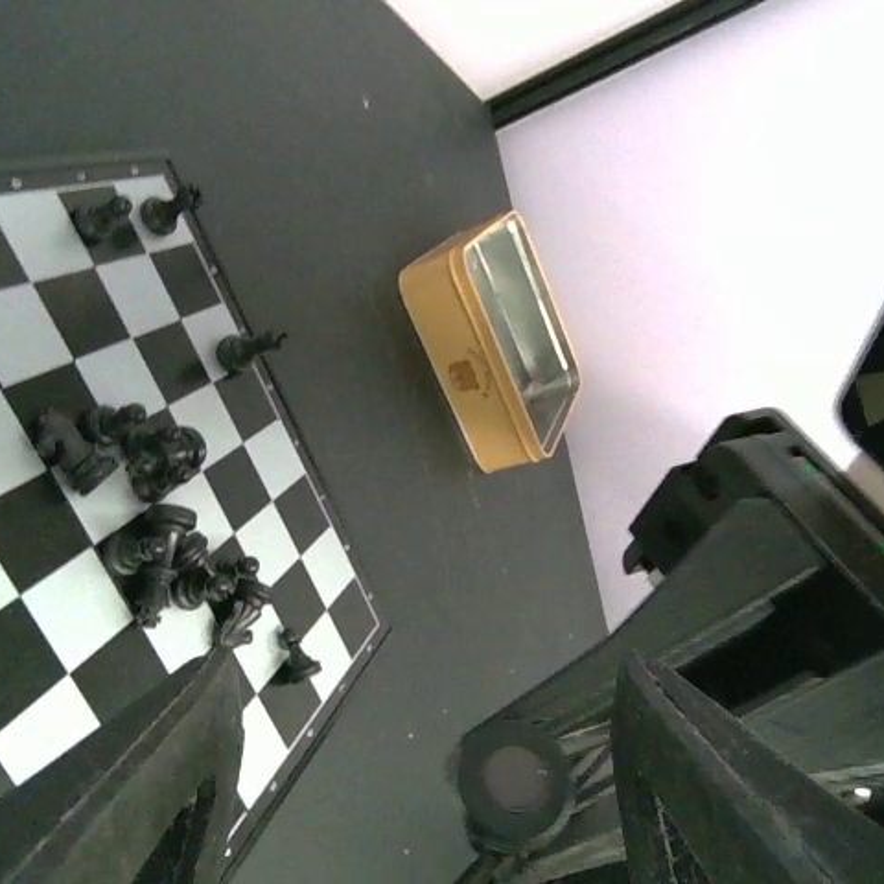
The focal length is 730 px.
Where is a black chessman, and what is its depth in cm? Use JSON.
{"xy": [157, 212], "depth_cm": 31.7}
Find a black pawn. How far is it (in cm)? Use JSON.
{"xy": [297, 667], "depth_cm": 32.7}
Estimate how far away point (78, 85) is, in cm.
32.6
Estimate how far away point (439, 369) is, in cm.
56.7
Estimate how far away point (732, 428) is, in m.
0.170
